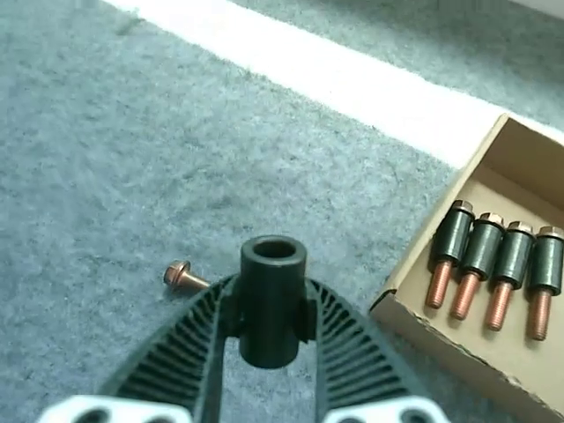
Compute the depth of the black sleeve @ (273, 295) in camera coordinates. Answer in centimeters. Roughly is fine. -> ~10 cm
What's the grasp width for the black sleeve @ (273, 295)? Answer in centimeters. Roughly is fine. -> ~2 cm
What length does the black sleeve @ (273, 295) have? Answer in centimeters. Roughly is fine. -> ~4 cm
